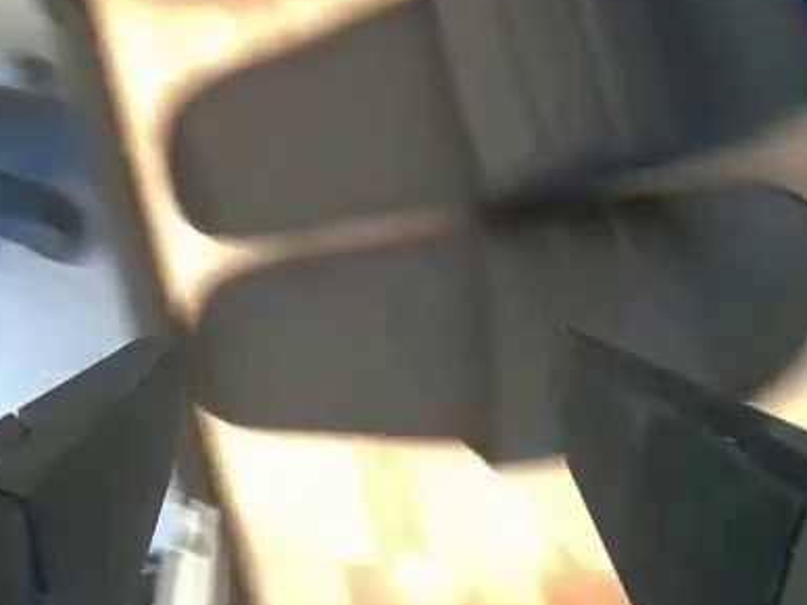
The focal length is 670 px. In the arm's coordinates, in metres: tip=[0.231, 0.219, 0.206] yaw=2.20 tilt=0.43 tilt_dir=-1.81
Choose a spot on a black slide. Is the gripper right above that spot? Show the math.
Black slide: pixel (595, 53)
Where the gripper would land: (465, 270)
Offset right in the picture ≈ 0.048 m
Offset up in the picture ≈ 0.085 m
Picture right, in the arm's axes = (cos(yaw), sin(yaw)) = (cos(2.20), sin(2.20)) = (-0.589, 0.808)
Picture up, in the arm's axes = (-sin(yaw), cos(yaw)) = (-0.808, -0.589)
Move = offset right × picture right + offset up × picture up = 0.048 × (-0.589, 0.808) + 0.085 × (-0.808, -0.589) = (-0.097, -0.011) m
Goal = tip + move = (0.231, 0.219) + (-0.097, -0.011) = (0.134, 0.208) m
Length of the move = √((-0.097)² + (-0.011)²) = 0.098 m
Lined up (within 0.02 m)? 0.098 ≥ 0.02, so no
